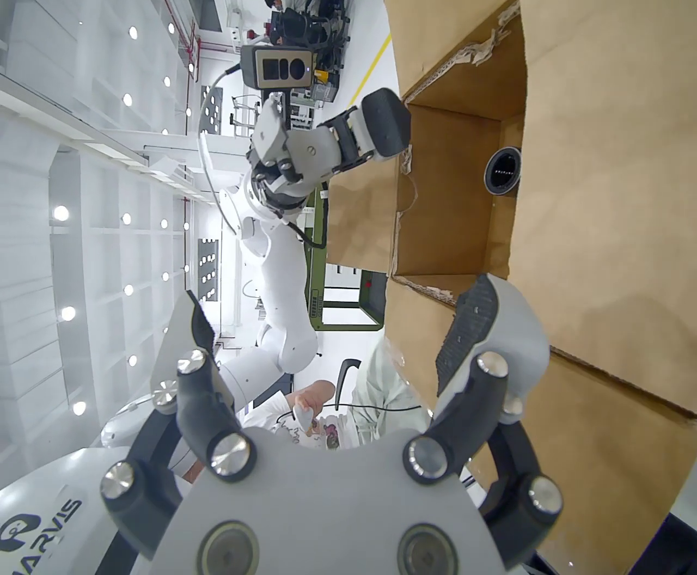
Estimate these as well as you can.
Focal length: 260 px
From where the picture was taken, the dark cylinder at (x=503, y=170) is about 28.0 centimeters away.
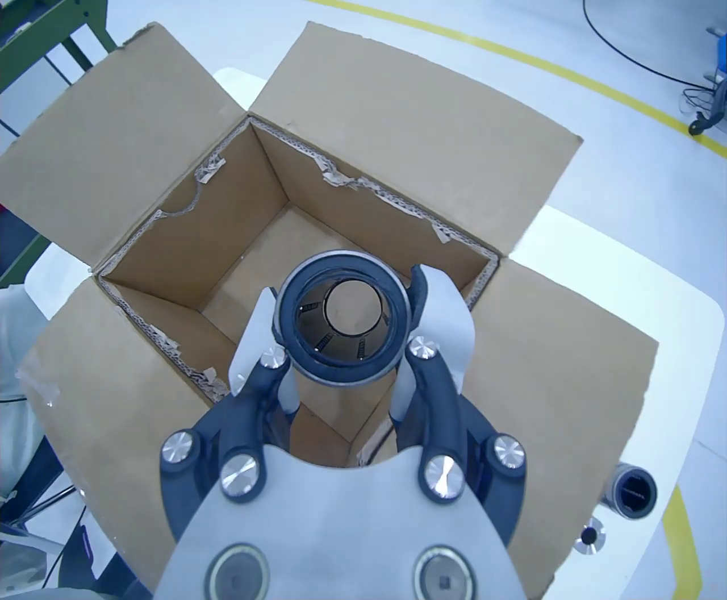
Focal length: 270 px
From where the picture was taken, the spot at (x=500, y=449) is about 6.8 centimeters away.
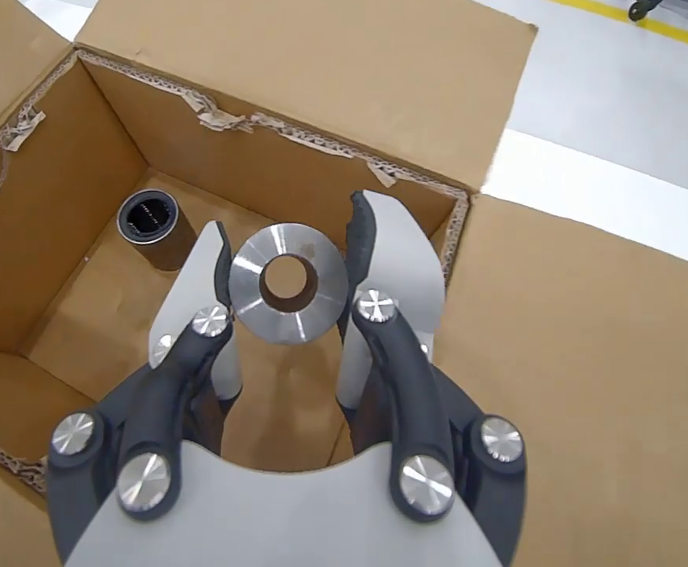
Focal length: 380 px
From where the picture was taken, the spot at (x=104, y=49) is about 22.1 centimeters away.
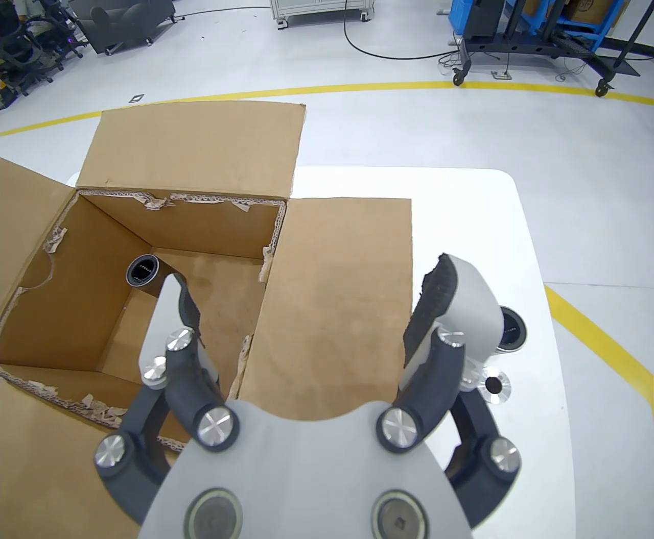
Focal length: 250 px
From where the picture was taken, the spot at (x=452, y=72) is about 163.5 centimeters away.
